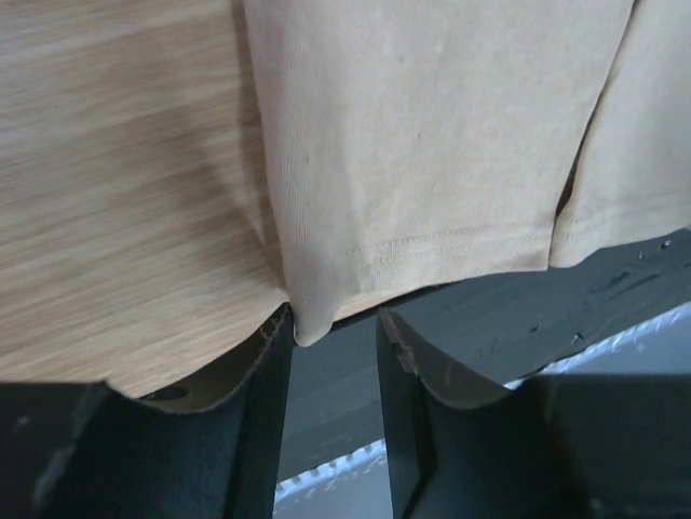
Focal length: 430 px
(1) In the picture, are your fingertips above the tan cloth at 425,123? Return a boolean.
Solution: False.
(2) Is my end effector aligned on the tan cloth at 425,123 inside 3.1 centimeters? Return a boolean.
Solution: false
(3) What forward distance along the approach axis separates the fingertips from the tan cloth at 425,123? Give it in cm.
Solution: Around 3.4 centimeters to go.
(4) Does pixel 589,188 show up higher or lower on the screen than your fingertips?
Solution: Pixel 589,188 is higher in the 2D image.
